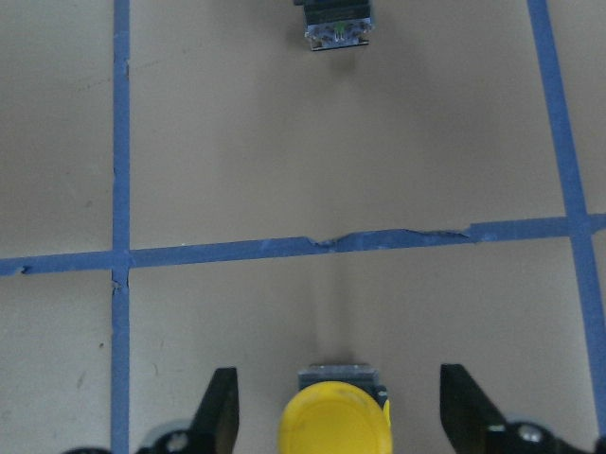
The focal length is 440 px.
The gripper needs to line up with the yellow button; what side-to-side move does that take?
left 3mm
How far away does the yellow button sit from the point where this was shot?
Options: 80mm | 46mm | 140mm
140mm
